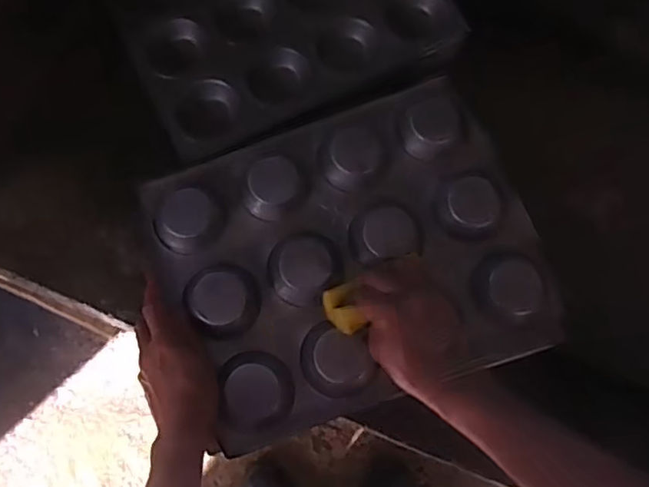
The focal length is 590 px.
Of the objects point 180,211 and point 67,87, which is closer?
point 180,211

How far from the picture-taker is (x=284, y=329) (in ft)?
1.71

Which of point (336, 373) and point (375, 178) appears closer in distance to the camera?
point (336, 373)

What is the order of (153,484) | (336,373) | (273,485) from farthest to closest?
(273,485) > (336,373) > (153,484)

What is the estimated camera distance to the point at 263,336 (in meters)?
0.52

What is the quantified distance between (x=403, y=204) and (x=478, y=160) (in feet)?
0.28

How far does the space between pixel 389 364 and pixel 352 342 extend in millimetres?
52

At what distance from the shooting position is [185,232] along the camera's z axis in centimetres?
52.3

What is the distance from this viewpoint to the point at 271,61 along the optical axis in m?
0.59

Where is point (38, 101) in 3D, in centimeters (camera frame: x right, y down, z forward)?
(-28.3, -14.0, 56.6)

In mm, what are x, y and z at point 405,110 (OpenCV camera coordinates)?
(77, -127, 570)

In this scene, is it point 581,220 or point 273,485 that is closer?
point 581,220

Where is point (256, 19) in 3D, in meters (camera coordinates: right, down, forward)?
(-0.070, -0.230, 0.600)

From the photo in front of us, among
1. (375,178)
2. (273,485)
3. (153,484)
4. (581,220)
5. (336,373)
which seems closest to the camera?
(153,484)

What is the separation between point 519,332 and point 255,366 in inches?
9.28

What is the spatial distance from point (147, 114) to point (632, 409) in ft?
1.89

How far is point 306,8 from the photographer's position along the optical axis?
1.985 feet

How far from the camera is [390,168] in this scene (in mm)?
557

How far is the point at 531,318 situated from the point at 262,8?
1.316 ft

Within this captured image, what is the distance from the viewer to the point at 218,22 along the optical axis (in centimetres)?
59.8

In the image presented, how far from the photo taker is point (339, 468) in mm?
1229

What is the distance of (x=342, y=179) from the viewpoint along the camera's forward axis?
55.5 centimetres

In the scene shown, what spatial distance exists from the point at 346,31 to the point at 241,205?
0.21 m
